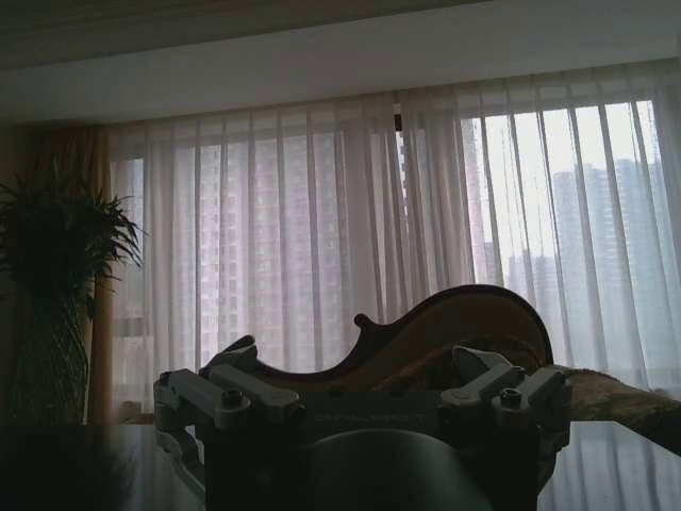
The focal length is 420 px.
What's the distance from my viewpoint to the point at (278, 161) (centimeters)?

About 270.4 cm.

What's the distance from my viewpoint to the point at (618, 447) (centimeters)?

About 48.9 cm.

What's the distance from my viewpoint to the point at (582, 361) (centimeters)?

About 230.6 cm.

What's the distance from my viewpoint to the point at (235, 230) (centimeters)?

About 267.7 cm.

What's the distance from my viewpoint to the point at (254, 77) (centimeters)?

About 223.3 cm.

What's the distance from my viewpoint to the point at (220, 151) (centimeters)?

About 276.5 cm.

